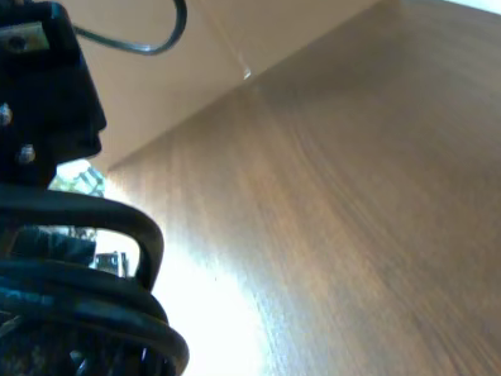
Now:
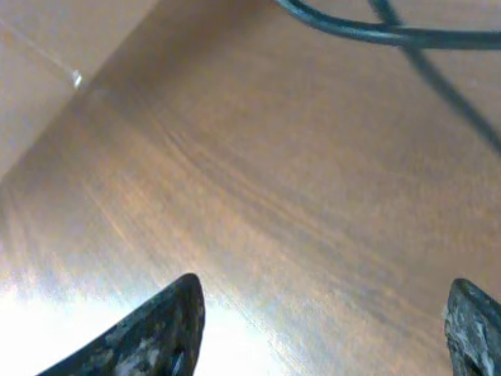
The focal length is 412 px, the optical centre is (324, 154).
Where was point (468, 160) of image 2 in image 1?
[484, 211]
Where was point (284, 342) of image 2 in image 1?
[323, 279]
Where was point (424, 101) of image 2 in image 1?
[473, 165]
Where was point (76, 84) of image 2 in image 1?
[245, 77]
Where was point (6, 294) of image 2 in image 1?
[160, 198]
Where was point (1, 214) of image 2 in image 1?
[169, 148]
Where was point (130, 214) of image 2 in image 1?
[254, 175]
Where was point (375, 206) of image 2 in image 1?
[412, 220]
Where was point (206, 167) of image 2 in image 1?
[314, 161]
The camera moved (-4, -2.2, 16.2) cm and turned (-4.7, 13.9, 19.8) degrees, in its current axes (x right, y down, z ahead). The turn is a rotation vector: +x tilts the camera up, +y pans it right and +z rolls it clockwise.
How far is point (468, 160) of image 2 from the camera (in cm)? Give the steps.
Same point in image 1: (484, 211)
Lens distortion: small
Without the rotation = (484, 211) rotated by (4.7, -13.9, -19.8) degrees = (382, 138)
Disparity in x = 382 - 468 = -86 px
Pixels from centre = 382 - 324 = 58 px
Depth = (focal length · move right - pixels from centre · move ahead) / disparity = (412 · (-4) - 58 · 16.2) / (-86) = (-1648 - 939.6) / (-86) = -2587.6 / (-86) = 30.1 cm
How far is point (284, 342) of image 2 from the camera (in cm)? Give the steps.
Same point in image 1: (323, 279)
Lens distortion: small
Without the rotation = (323, 279) rotated by (4.7, -13.9, -19.8) degrees = (261, 255)
Disparity in y = 255 - 342 = -87 px
Pixels from centre = 255 - 154 = 101 px
Depth = (focal length · move down - pixels from centre · move ahead) / disparity = (412 · (-2.2) - 101 · 16.2) / (-87) = (-906.4 - 1636.2) / (-87) = -2542.6 / (-87) = 29.2 cm
